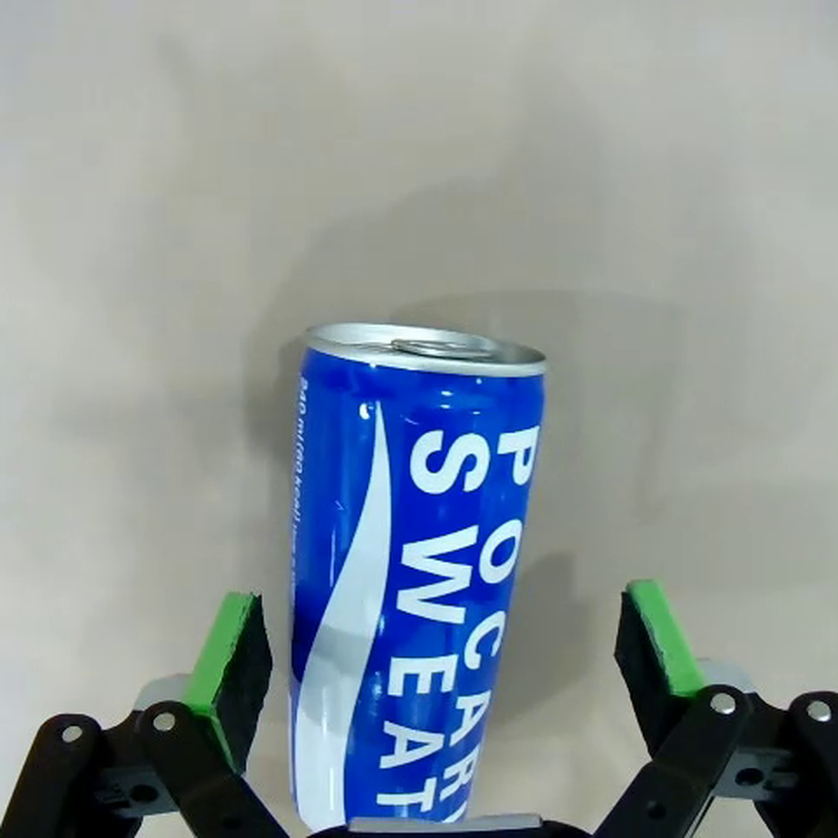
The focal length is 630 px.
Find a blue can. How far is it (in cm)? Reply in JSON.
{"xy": [419, 419], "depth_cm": 10.9}
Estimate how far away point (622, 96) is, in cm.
13.8
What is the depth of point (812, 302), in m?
0.152
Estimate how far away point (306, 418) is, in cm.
11.9
